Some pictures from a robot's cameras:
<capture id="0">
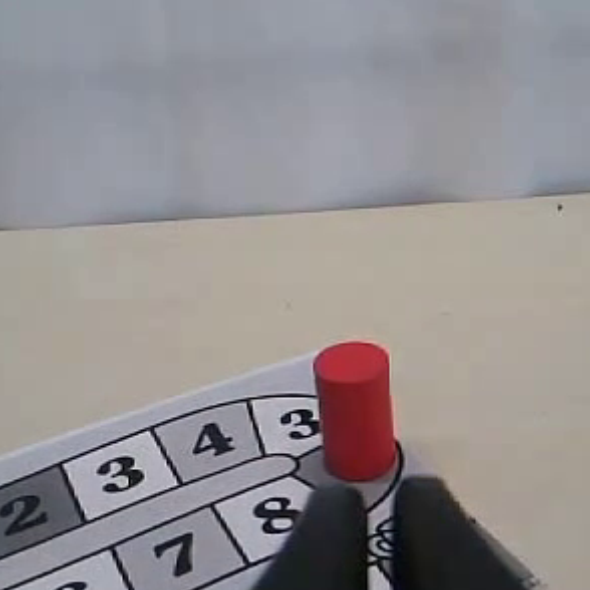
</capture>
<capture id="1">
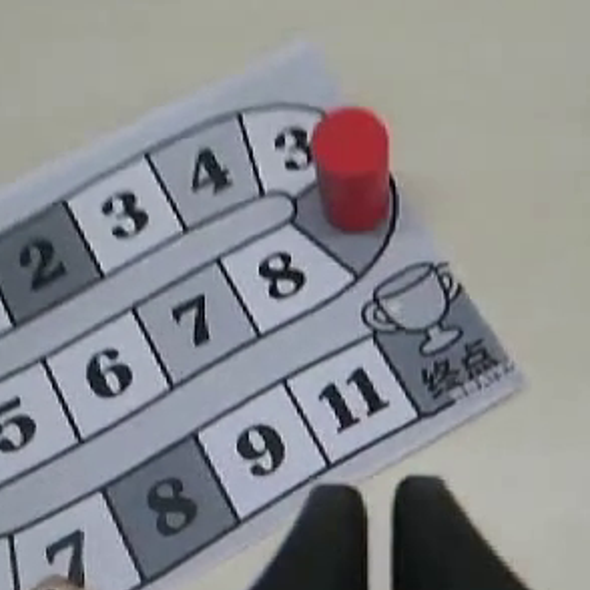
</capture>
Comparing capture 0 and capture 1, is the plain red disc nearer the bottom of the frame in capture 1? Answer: no
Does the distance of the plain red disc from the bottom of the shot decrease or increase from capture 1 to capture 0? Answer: decrease
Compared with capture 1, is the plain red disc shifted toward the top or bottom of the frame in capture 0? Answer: bottom
